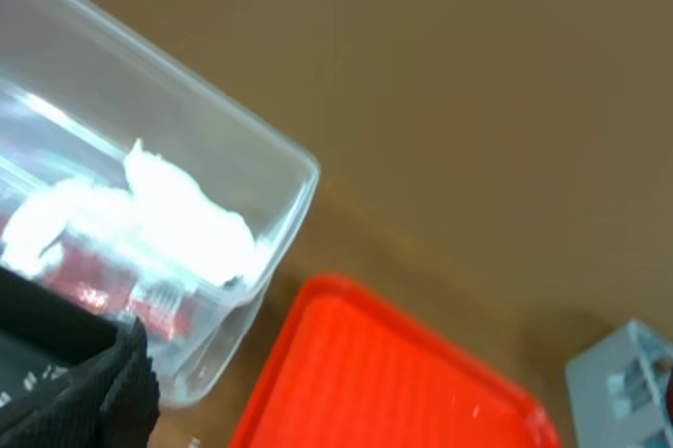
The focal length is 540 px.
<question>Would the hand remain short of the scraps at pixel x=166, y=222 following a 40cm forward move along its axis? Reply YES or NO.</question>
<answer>NO</answer>
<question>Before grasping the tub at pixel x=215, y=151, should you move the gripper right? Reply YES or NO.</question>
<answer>NO</answer>
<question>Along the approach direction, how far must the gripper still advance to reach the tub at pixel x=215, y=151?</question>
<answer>33.6cm ahead.</answer>
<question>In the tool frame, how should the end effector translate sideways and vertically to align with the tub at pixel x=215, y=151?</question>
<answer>It's 16.2cm to the left and 9.7cm down.</answer>
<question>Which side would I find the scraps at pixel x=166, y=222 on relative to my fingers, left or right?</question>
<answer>Left, judging by the image.</answer>
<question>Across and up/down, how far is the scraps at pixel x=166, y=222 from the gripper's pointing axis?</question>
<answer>Go 18.7cm to the left and 13.3cm down.</answer>
